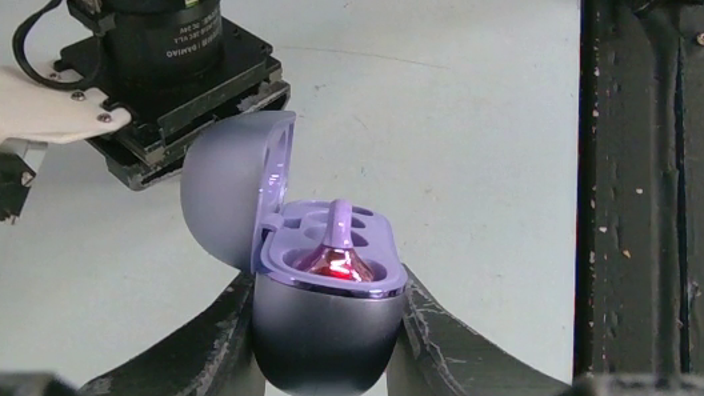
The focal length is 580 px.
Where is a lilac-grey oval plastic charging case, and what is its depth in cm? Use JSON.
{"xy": [323, 319], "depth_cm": 10.0}
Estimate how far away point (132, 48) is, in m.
0.243
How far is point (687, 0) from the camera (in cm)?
42.2
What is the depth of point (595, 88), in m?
0.406
